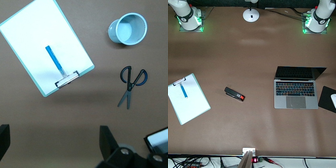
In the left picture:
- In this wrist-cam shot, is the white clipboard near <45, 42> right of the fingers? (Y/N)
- N
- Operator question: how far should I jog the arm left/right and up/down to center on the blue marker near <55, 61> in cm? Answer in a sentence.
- To point right at the blue marker near <55, 61>, I need to shift 2.3 centimeters left and 6.0 centimeters up.
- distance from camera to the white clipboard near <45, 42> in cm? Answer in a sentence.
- The distance from the camera to the white clipboard near <45, 42> is 54.4 centimeters.
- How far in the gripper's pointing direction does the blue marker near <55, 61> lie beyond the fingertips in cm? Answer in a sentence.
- Projected onto the approach axis, the distance from the fingertips to the blue marker near <55, 61> comes to 38.2 centimeters.
